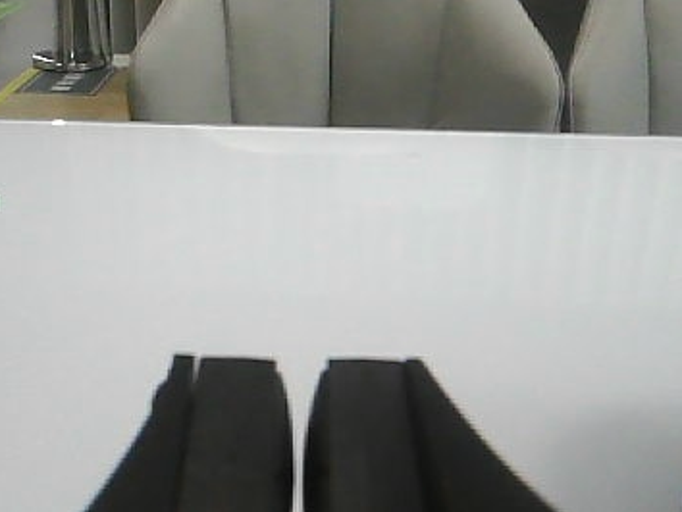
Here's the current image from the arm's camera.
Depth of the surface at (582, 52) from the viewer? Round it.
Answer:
I'd say 43 in.
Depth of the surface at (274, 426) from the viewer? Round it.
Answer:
I'd say 4 in.
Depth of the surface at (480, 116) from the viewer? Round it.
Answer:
I'd say 43 in.
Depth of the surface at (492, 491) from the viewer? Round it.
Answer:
I'd say 4 in.
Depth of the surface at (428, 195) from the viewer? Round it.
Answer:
I'd say 29 in.
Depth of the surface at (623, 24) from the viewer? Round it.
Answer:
I'd say 44 in.
